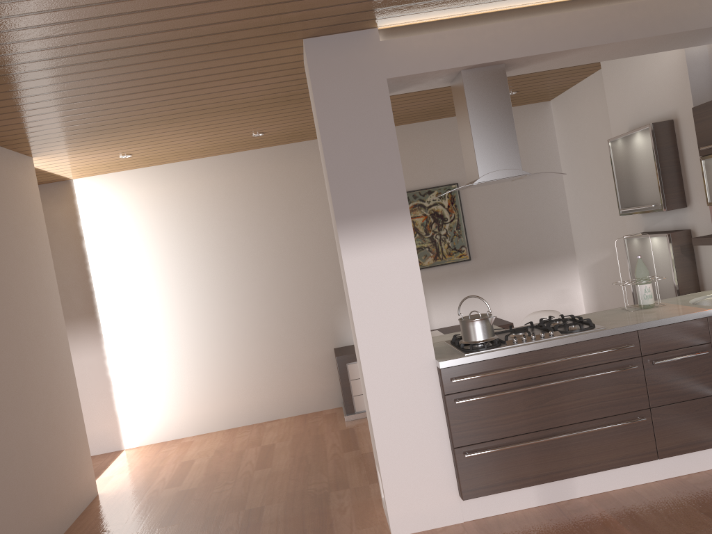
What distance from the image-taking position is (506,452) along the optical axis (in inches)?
129

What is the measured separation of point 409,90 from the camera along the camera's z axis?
364cm

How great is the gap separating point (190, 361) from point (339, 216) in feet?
11.4

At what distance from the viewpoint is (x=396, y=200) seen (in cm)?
329

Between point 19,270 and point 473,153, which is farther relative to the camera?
point 19,270

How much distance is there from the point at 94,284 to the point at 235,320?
1.41 m

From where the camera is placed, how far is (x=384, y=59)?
3270mm

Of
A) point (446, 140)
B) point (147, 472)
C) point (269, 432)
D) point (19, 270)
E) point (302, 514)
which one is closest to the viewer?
point (302, 514)

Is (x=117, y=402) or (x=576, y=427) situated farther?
(x=117, y=402)

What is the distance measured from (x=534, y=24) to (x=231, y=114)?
2.25 meters

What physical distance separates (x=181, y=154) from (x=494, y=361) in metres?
3.72

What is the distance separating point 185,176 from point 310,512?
11.8 ft

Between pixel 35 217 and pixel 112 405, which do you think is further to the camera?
pixel 112 405

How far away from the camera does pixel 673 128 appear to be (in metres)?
4.15

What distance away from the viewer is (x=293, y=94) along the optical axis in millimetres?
4301

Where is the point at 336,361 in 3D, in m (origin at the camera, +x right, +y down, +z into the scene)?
(-0.20, 0.93, 6.10)

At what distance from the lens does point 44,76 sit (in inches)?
123

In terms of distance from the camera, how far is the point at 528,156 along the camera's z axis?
6343 millimetres

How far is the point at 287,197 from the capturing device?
6161 millimetres

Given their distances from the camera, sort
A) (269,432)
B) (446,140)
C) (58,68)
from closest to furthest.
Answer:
(58,68), (269,432), (446,140)

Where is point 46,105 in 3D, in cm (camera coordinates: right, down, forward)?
(-179, -94, 358)

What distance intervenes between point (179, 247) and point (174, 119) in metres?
1.93

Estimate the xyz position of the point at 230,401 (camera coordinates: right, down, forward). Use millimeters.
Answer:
(-1255, 1345, 6165)
